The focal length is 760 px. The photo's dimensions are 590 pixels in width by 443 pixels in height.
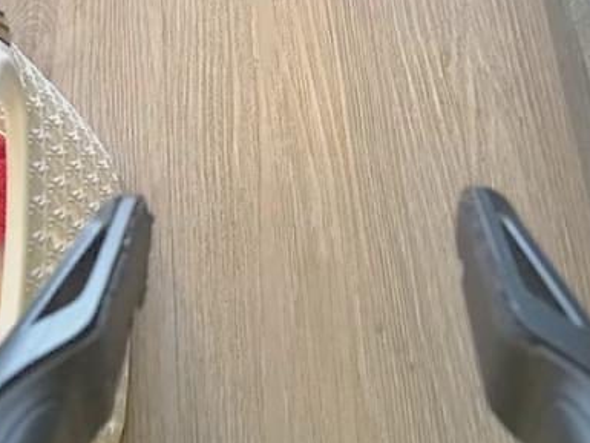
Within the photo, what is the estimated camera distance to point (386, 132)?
365 millimetres

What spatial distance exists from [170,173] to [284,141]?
0.199 feet

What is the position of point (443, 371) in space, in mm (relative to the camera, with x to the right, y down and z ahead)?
(63, 62, 337)

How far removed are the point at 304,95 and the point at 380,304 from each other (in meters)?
0.11

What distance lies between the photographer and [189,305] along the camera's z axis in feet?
1.21

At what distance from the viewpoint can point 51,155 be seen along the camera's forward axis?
278 millimetres

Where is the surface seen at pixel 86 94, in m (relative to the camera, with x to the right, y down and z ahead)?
(-0.113, -0.069, 0.408)

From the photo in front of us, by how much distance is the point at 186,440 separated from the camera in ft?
1.17

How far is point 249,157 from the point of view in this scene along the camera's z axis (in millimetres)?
378

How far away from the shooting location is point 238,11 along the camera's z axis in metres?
0.40

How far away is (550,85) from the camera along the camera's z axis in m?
0.35

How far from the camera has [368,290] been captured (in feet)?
1.15

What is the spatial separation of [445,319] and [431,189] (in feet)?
0.19

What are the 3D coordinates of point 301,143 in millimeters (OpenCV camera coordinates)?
(3, -38, 373)

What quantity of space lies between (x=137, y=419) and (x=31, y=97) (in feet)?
0.54

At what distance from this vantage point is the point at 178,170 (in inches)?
15.17
